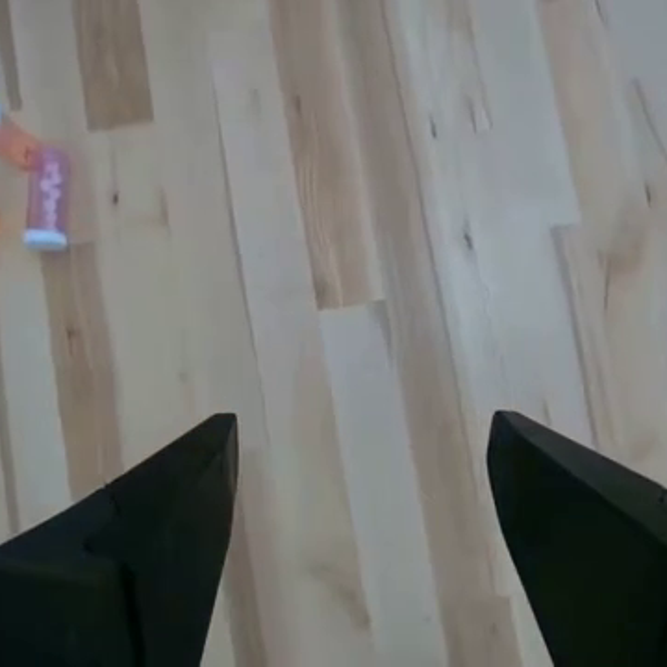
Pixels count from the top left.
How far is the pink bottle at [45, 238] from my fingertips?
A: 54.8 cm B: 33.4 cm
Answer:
B
